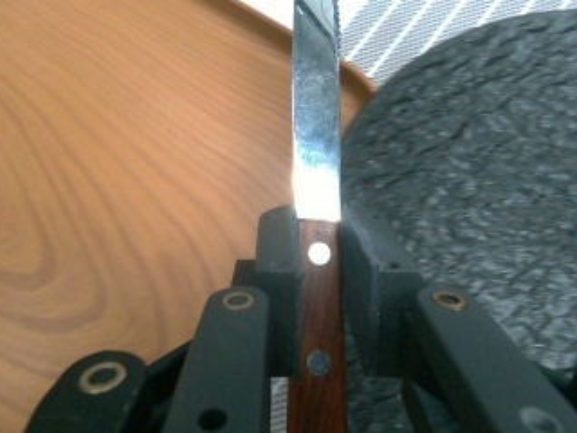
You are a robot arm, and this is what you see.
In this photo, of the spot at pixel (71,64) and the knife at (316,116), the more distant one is the spot at pixel (71,64).
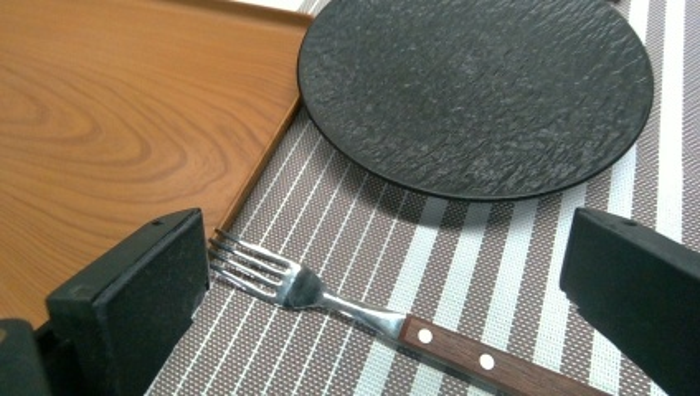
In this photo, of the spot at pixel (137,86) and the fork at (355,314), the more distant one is the spot at pixel (137,86).
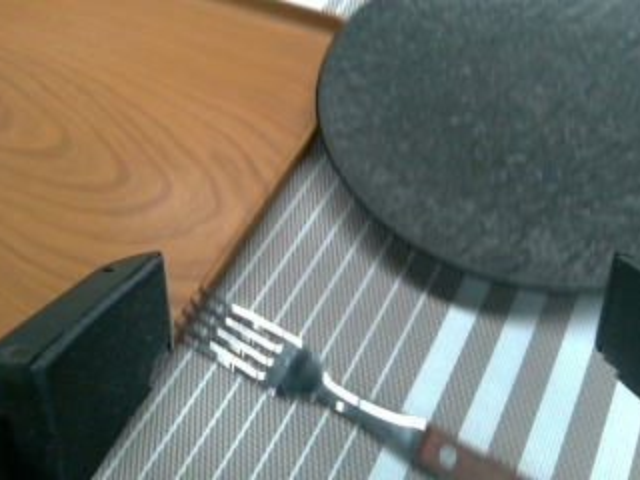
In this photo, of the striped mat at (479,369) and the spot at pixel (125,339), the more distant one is the striped mat at (479,369).
